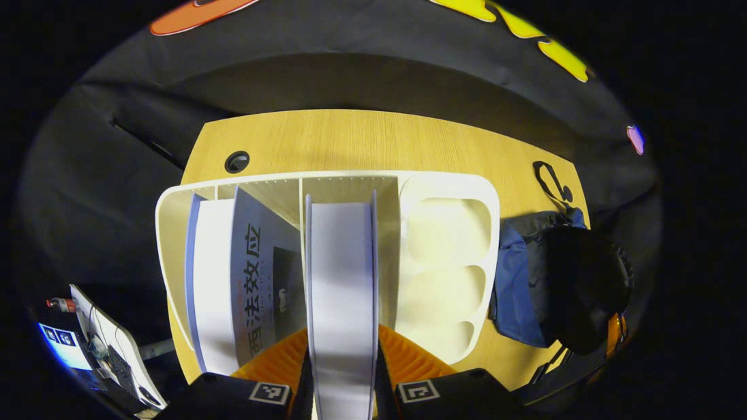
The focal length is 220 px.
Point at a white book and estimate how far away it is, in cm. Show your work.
Position in the image: (340, 249)
Edges: (306, 310), (378, 308)
Size in pixels = √((378 − 306)² + (310 − 308)²) = 72 px
Physical size ≈ 3.8 cm
Distance = focal length × physical size ÷ size in pixels = 220 × 3.8 ÷ 72 = 11.6 cm
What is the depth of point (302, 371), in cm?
8.8
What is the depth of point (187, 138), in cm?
44.0
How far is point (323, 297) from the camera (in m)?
0.11
